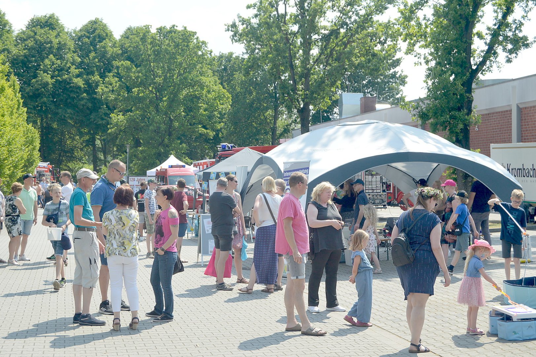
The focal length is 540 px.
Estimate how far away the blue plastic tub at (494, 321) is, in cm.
634.0
